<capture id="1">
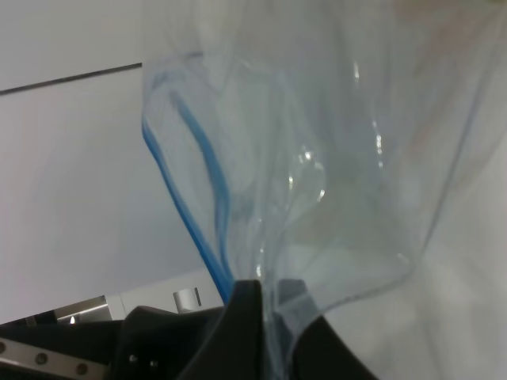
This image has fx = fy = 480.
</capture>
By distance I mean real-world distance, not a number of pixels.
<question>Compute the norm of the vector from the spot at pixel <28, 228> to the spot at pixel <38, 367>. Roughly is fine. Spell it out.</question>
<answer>Twenty-nine centimetres.</answer>
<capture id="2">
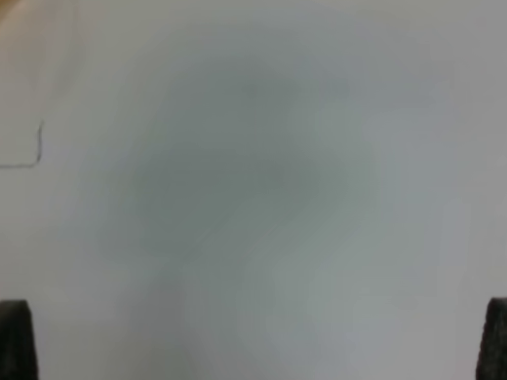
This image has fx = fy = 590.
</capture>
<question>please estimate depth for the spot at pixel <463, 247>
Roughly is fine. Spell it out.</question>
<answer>Forty-one centimetres.</answer>
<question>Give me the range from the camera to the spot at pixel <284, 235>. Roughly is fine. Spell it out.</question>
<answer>Forty-one centimetres.</answer>
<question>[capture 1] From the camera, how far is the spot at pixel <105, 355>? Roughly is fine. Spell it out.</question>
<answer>Ten centimetres.</answer>
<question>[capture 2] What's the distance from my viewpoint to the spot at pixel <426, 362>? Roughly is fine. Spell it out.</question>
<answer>Thirty-seven centimetres.</answer>
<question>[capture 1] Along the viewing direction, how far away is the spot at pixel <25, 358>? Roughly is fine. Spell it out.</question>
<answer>Eight centimetres.</answer>
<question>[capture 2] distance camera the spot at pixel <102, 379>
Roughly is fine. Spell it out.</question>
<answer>Thirty-five centimetres.</answer>
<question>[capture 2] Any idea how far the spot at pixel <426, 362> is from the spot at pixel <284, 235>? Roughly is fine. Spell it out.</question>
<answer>Twelve centimetres.</answer>
